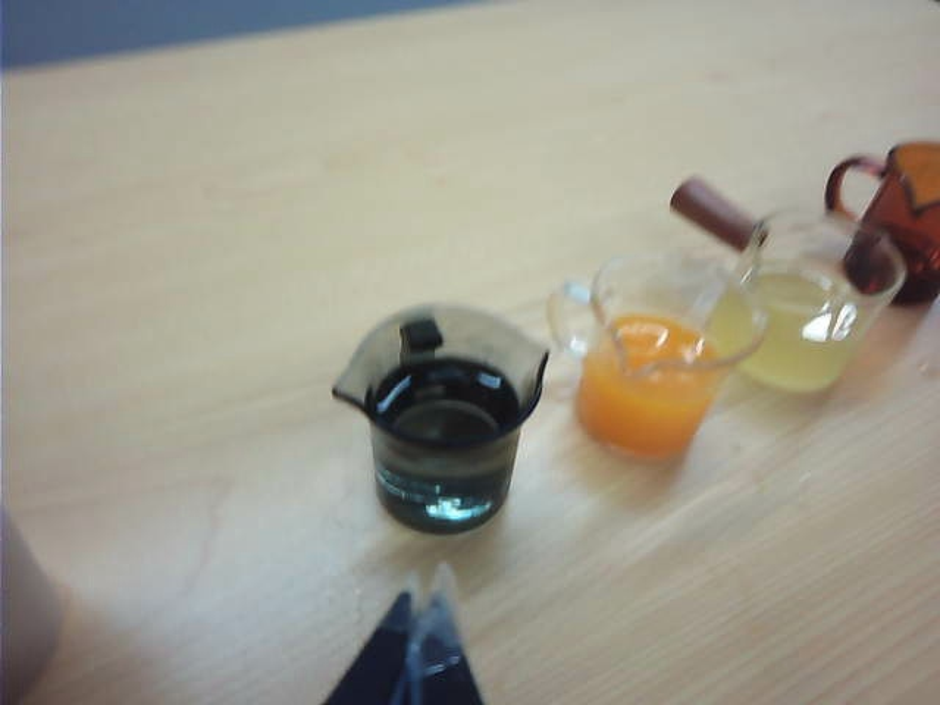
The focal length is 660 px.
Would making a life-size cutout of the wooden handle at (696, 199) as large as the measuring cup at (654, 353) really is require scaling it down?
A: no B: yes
A
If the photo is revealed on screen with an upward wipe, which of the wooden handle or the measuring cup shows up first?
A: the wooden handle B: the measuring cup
B
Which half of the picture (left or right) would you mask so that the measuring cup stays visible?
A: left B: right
A
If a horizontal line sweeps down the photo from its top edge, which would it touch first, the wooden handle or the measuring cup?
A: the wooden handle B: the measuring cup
A
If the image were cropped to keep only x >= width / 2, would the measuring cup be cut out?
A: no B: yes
A
